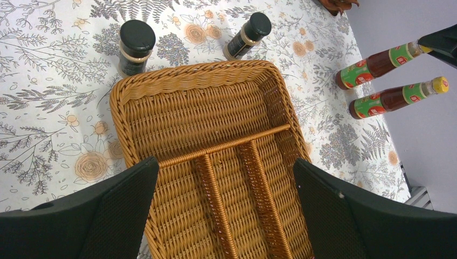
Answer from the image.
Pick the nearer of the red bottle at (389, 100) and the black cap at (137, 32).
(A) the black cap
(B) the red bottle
(A) the black cap
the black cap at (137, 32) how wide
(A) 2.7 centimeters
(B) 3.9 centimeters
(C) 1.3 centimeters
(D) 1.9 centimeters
(B) 3.9 centimeters
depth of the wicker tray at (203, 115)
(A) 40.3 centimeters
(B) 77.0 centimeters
(A) 40.3 centimeters
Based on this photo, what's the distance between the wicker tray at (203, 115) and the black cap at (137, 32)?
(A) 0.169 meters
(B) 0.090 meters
(A) 0.169 meters
